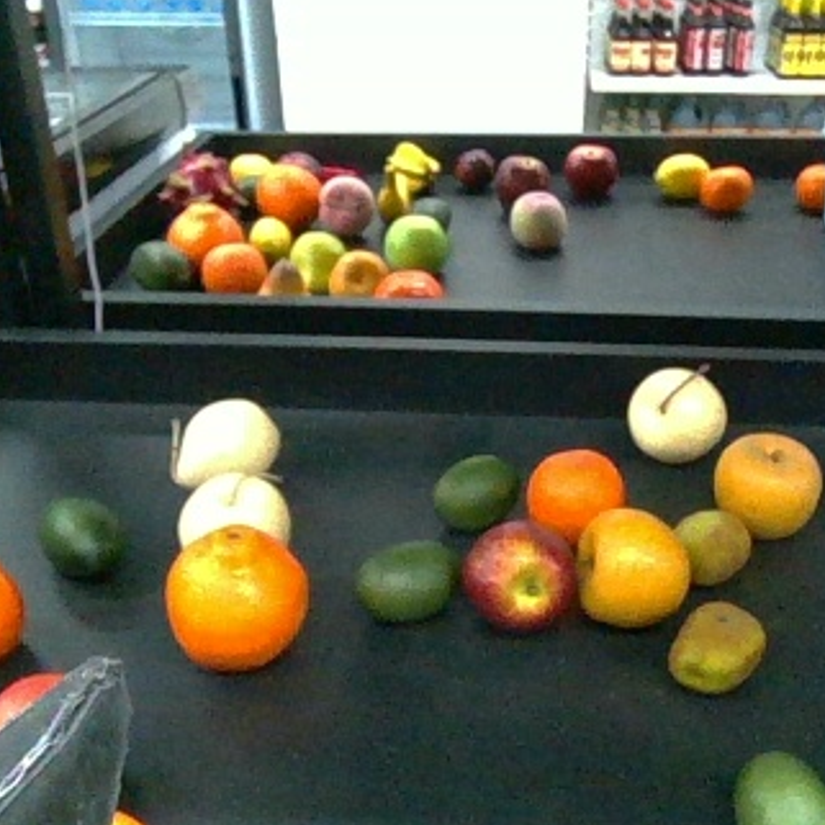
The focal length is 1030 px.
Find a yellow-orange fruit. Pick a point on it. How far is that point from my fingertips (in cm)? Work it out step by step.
Where the fingertips would meet: at (556, 699), depth ~ 10.0 cm
Yellow-orange fruit: at (633, 566), depth ~ 71.4 cm
Forward = object depth - fingertip depth = 71.4 - 10.0 = 61.4 cm
Right of the fingertips ~ 10.2 cm
Down from the fingertips ~ 4.5 cm
Straight-line distance = sqrt(forward**2 + right**2 + down**2) = sqrt(61.4**2 + 10.2**2 + 4.5**2) = 62.4 cm
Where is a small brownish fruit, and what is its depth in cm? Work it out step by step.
Pixel: (715, 646)
Opposite edges: (699, 692), (736, 608)
Size in pixels = sqrt((736 - 699)**2 + (692 - 608)**2) = 92 px
True size ~ 6.6 cm
Distance from the camera = focal length * true size / size in pixels = 1030 * 6.6 / 92 = 73.9 cm
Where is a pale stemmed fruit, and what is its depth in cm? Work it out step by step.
Pixel: (677, 415)
Opposite edges: (625, 416), (726, 416)
Size in pixels = 726 - 625 = 101 px
True size ~ 9.0 cm
Distance from the camera = focal length * true size / size in pixels = 1030 * 9.0 / 101 = 91.8 cm
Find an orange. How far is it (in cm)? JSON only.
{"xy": [574, 489], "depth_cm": 79.0}
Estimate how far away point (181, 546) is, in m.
0.84
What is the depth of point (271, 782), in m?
0.63
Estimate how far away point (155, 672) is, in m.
0.71
